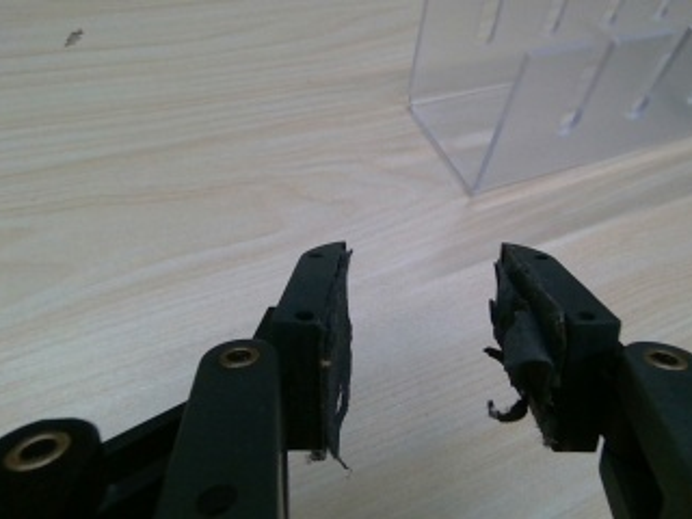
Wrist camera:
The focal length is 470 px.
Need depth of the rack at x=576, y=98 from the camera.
0.173 meters
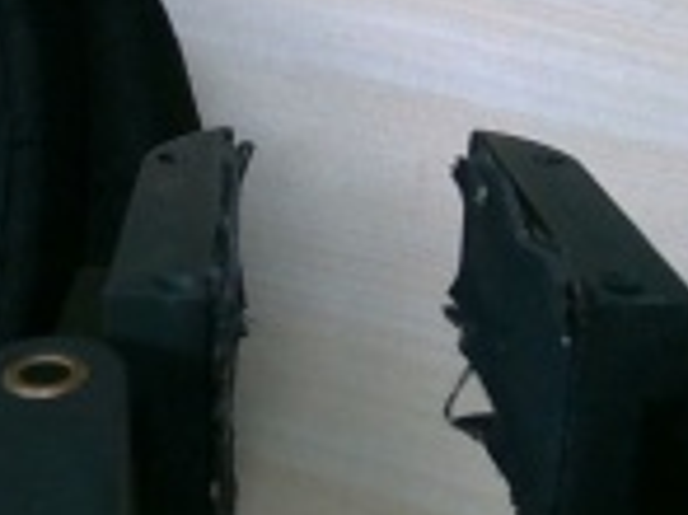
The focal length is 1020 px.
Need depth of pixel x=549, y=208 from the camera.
0.089 meters
